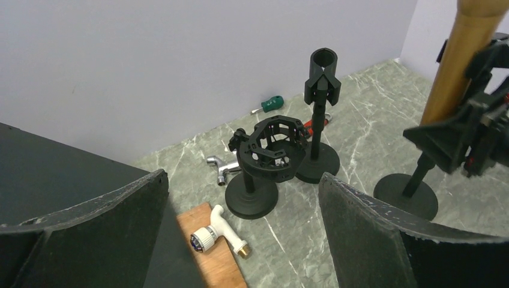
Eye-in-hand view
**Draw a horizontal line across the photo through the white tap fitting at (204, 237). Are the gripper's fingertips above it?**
Yes

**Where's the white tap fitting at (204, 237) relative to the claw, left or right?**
Left

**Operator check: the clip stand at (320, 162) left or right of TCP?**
Right

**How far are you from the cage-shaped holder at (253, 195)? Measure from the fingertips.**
0.382 metres

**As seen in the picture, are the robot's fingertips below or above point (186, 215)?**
Above

